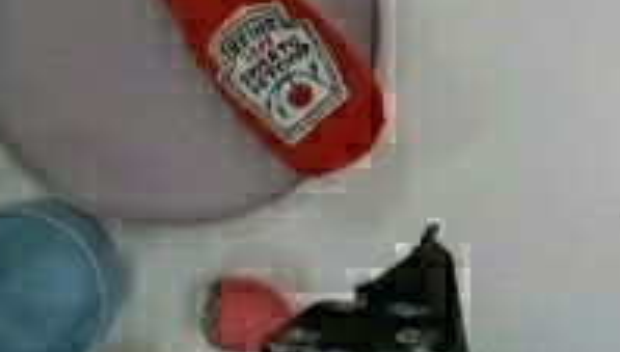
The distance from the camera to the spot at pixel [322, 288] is 22.6 in.
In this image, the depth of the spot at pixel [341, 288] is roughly 22.5 in.
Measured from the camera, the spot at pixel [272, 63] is 19.4 in away.
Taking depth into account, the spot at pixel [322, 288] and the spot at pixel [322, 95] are 5.3 in apart.
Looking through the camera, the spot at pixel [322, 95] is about 19.4 in away.
